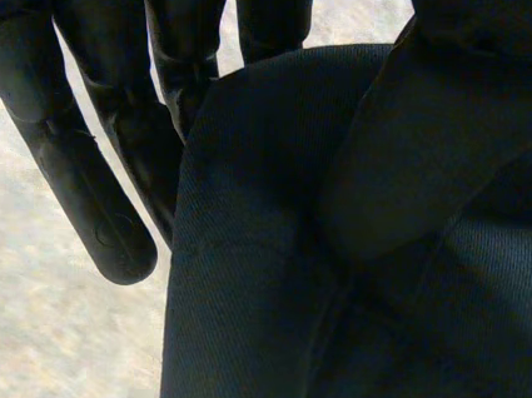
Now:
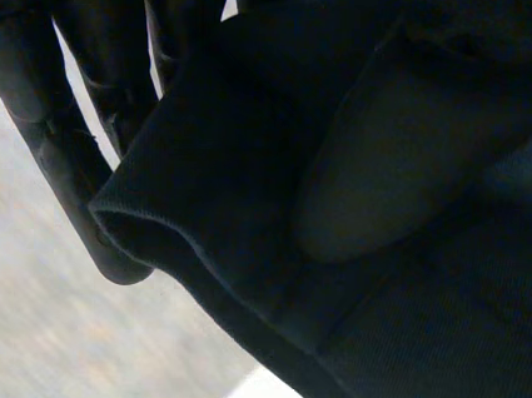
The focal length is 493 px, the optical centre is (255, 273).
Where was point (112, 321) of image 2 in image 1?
[61, 369]
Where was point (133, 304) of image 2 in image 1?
[83, 354]
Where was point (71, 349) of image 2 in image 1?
[17, 395]
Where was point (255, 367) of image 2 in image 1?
out of view
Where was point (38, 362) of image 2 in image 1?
out of view
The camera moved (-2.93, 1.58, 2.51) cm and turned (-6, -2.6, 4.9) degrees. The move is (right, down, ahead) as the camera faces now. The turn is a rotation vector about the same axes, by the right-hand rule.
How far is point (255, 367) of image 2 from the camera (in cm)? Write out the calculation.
Same point in image 1: out of view, so can't triangulate
Estimated depth ≈ 68.2 cm
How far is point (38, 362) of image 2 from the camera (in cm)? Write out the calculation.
Same point in image 1: out of view, so can't triangulate
Estimated depth ≈ 59.7 cm
